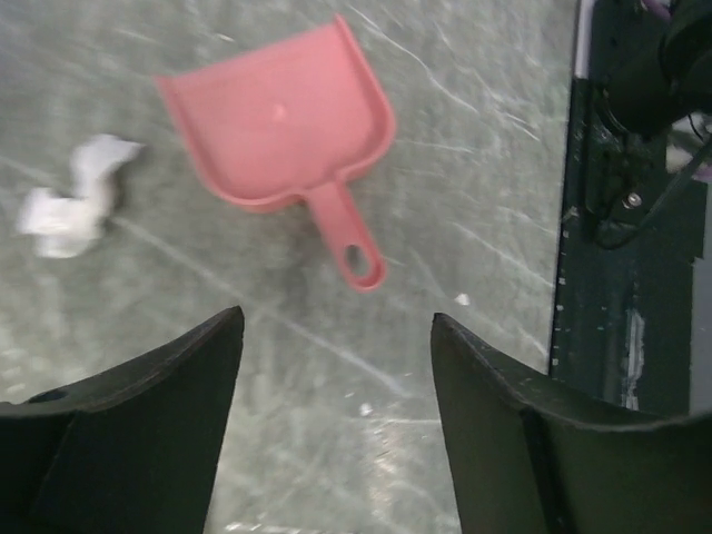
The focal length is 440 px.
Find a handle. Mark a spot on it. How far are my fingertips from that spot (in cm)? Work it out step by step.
Where the fingertips would meet: pixel (337, 321), depth: about 14.9 cm
Handle: pixel (349, 241), depth: about 28.2 cm
Forward = object depth - fingertip depth = 28.2 - 14.9 = 13.3 cm
Right of the fingertips: about 0.3 cm
Down from the fingertips: about -3.6 cm
Distance = sqrt(forward^2 + right^2 + down^2) = sqrt(13.3^2 + 0.3^2 + (-3.6)^2) = 13.8 cm
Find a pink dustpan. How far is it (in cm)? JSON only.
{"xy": [285, 121], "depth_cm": 32.0}
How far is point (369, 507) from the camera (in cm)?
29.7
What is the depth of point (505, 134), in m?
0.35
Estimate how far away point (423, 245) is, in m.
0.33
